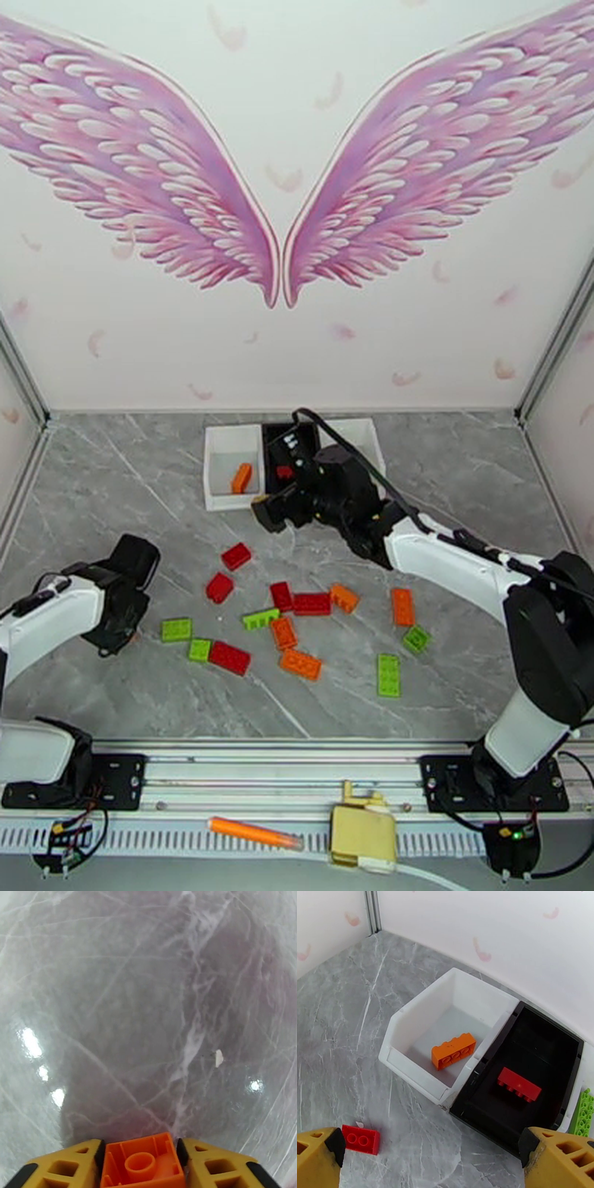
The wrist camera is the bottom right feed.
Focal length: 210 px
Only counting the approach direction, the black bin located at (552, 1037) is forward of the fingertip plane by 0.18 meters.
The side-to-side move that centers the gripper on the green lego located at (584, 1113) is 0.23 meters right.
Right now, the orange lego located at (452, 1051) is 0.20 meters from the gripper tips.
